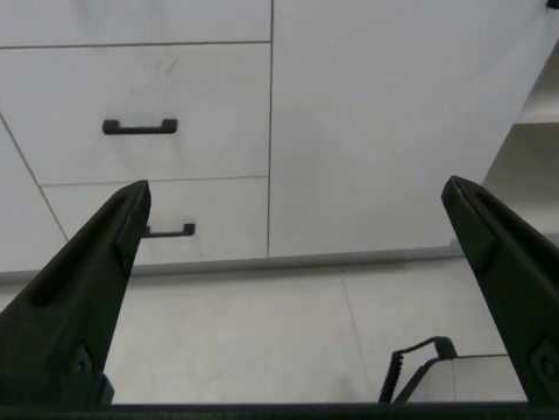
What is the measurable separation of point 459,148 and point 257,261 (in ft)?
1.500

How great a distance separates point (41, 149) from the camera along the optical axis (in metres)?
0.542

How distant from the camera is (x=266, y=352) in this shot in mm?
733

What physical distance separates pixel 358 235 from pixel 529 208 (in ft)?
1.403

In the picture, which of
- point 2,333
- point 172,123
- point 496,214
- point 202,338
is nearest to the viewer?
point 2,333

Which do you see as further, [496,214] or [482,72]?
[482,72]

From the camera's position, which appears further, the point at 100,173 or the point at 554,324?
the point at 100,173

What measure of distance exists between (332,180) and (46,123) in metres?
0.435

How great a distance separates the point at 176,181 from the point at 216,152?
0.085 m

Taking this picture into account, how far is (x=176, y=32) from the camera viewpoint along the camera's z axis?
1.499 feet

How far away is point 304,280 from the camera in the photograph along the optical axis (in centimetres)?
85.0

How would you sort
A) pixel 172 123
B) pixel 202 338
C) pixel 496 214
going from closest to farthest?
1. pixel 496 214
2. pixel 172 123
3. pixel 202 338

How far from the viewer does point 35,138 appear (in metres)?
0.528

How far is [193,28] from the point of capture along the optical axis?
457mm

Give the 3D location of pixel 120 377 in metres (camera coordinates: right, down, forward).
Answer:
(-0.292, 0.307, 0.688)

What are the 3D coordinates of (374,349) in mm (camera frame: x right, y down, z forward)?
(188, 274, 748)

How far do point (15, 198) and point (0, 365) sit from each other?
2.118 ft

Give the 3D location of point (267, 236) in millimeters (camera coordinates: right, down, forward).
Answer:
(-22, 49, 721)

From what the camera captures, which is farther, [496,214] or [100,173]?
[100,173]

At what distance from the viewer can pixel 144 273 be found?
0.832m

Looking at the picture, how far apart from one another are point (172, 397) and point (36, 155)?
0.462m

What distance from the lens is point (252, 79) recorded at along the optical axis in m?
0.508

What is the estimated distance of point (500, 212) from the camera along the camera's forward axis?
4.15 inches
